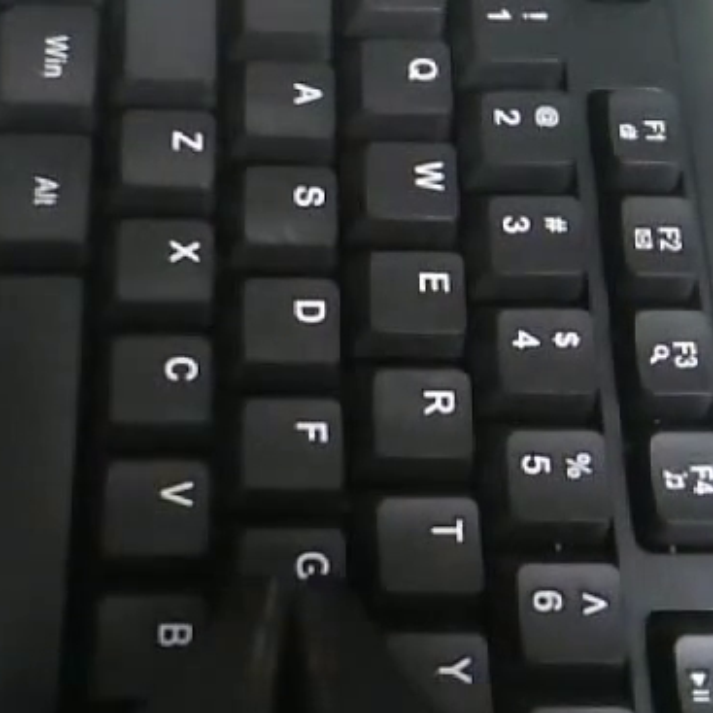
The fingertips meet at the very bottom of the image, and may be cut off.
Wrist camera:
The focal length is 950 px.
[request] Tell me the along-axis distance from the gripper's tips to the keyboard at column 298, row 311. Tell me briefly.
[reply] 1.5 in forward.
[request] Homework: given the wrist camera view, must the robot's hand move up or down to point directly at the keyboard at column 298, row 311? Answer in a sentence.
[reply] Move the hand up.
